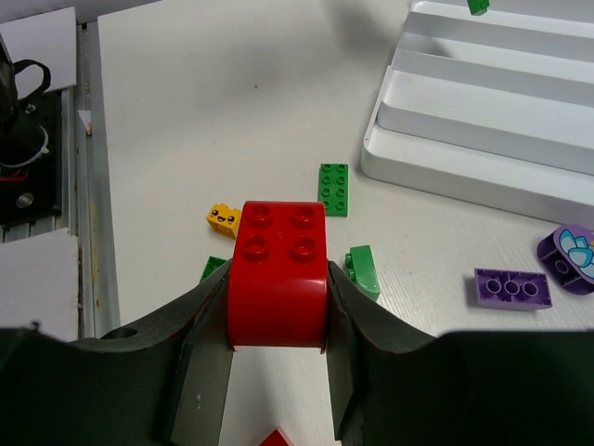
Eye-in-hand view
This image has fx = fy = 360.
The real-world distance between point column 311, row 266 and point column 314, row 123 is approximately 36 centimeters.
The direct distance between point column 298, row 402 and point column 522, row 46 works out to 52 centimeters.
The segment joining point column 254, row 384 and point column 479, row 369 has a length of 33 centimeters.
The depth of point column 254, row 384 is 33 centimeters.
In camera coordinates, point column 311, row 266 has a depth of 12 centimeters.
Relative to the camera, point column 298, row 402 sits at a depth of 32 centimeters.
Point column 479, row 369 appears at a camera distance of 3 centimeters.
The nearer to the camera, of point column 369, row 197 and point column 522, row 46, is point column 369, row 197.
